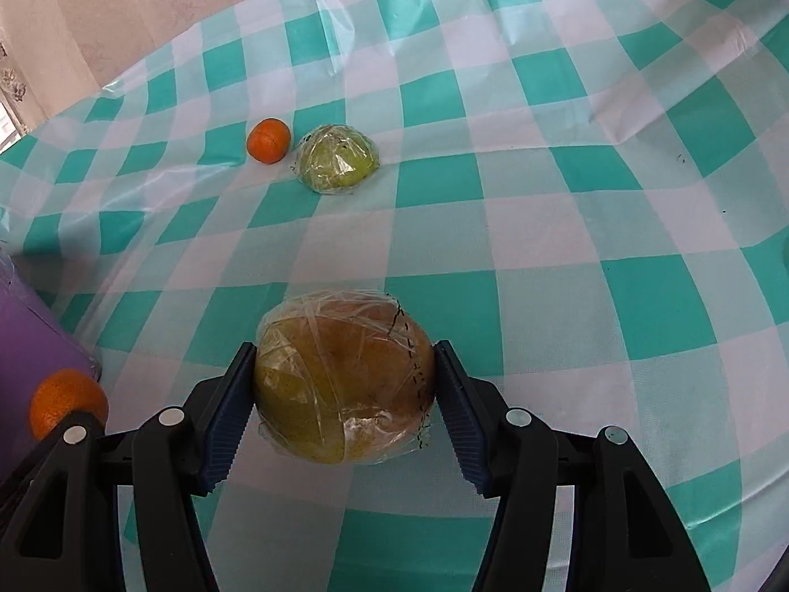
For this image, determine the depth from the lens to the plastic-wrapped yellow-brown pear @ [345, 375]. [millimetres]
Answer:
92 millimetres
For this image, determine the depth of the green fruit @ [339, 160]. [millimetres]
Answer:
243 millimetres
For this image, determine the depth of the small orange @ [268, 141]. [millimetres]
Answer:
301 millimetres
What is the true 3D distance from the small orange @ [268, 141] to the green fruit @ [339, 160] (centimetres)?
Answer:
9.6 centimetres
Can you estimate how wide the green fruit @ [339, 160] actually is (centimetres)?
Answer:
6.1 centimetres
